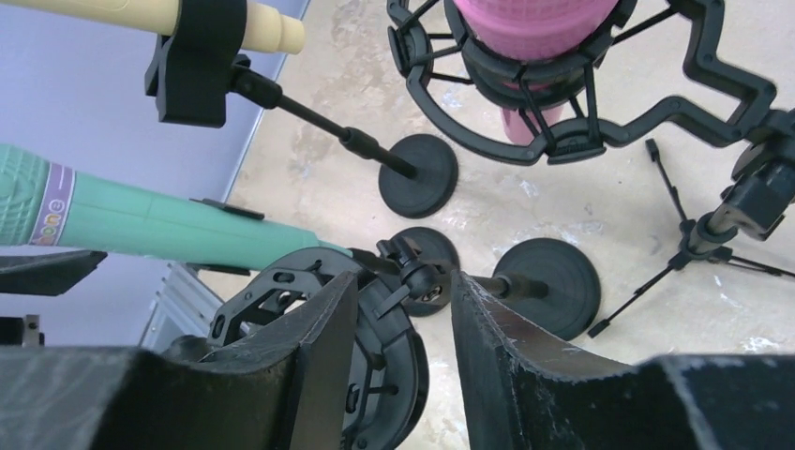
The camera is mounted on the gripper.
> A curtain drawn across the picture starting from the right side would cover which first, the green microphone at pixel (73,210) or the pink microphone at pixel (531,30)?
the pink microphone
> If the pink microphone at pixel (531,30) tows the green microphone at pixel (73,210) behind it, which way is the pair heading in the image, left or right?
right
> Is it true that the pink microphone at pixel (531,30) is closer to the camera than the green microphone at pixel (73,210)?
yes
> If you read the image row by row starting at the top edge, which of the pink microphone at pixel (531,30) or the green microphone at pixel (73,210) comes up first?
the pink microphone
